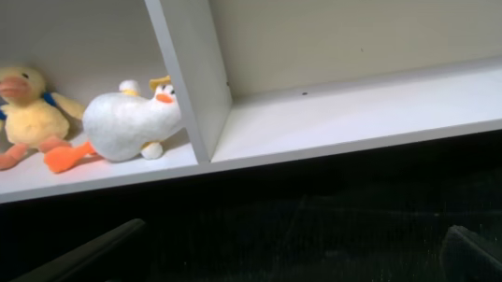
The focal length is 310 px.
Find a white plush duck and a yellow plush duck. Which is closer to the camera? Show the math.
White plush duck: at (128, 121), depth ≈ 33.4 cm
Yellow plush duck: at (37, 125), depth ≈ 39.4 cm
Compare the depths: 33.4 < 39.4
Answer: white plush duck
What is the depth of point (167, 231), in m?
0.370
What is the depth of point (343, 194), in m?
0.374
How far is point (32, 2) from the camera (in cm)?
39.9
